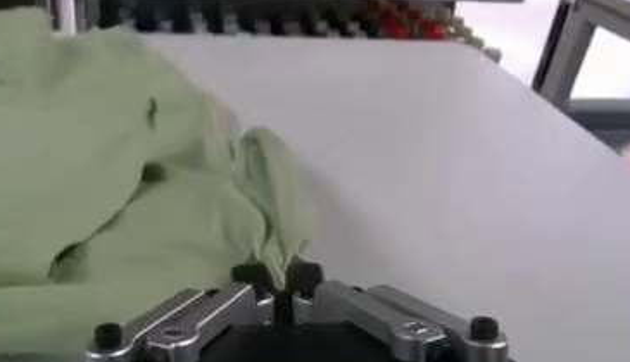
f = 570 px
Input: What's the depth of pixel x=28, y=152 in this frame?
Options: 15.3 centimetres | 7.4 centimetres | 64.9 centimetres | 31.5 centimetres
Output: 31.5 centimetres
Input: Where along the depth axis is pixel x=57, y=166, counting from the camera?
Options: 15.3 centimetres | 30.8 centimetres
Output: 30.8 centimetres
Input: Which of these two is further from the camera: pixel x=104, y=190, pixel x=453, y=171?
Options: pixel x=453, y=171 | pixel x=104, y=190
Output: pixel x=453, y=171
Input: camera to pixel x=171, y=254 distance pls
Options: 26.2 centimetres | 87.7 centimetres | 47.9 centimetres | 14.3 centimetres
Output: 26.2 centimetres
Input: Which is closer to the camera if you compare pixel x=321, y=18 and pixel x=19, y=114?
Options: pixel x=19, y=114 | pixel x=321, y=18
Output: pixel x=19, y=114
